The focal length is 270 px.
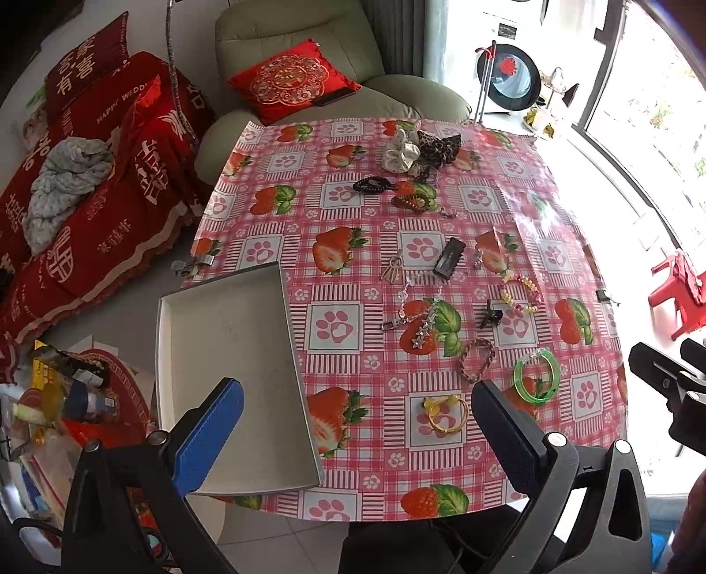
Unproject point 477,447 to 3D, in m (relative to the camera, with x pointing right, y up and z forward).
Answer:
(0.150, -0.180, 0.279)

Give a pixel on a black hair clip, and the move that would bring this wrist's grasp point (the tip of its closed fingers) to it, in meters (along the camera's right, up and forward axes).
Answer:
[449,258], offset (0.140, 0.099, 0.255)

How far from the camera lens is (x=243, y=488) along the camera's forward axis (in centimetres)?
25.7

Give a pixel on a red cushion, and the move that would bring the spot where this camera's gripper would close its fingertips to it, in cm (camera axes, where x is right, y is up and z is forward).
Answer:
[294,81], offset (-24.0, 88.8, 65.2)

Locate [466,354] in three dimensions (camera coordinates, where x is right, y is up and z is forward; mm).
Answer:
(141, -67, 323)

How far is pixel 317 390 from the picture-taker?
0.322m

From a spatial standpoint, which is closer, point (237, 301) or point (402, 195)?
point (237, 301)

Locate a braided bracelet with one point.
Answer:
(477, 359)

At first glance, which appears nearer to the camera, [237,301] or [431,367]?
[431,367]

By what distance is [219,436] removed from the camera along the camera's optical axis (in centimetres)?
8.8

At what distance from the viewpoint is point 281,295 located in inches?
14.67

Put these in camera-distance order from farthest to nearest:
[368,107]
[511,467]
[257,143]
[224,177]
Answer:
[368,107] > [257,143] > [224,177] > [511,467]

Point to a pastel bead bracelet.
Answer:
(521,293)

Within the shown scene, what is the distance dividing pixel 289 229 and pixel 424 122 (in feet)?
1.493

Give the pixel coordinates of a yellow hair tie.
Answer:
(445, 413)

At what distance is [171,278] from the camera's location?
1037mm

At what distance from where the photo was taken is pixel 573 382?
29.5 centimetres

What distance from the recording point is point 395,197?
16.96 inches

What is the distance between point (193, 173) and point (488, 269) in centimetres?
101.2

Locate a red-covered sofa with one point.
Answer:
(88, 198)

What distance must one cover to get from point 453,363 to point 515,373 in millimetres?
92

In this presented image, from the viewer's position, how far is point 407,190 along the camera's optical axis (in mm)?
455

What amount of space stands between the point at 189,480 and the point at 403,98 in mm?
1104
